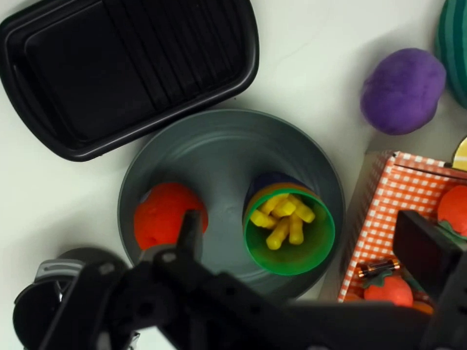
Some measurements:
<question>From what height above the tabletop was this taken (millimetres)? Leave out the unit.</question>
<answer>398</answer>
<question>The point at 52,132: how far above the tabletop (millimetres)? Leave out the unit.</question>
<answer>26</answer>
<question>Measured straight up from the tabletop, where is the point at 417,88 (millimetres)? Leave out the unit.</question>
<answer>63</answer>
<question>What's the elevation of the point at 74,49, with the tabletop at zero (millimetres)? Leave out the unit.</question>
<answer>0</answer>
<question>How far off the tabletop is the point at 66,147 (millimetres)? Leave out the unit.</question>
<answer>29</answer>
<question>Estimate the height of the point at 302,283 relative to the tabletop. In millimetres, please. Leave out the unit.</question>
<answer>25</answer>
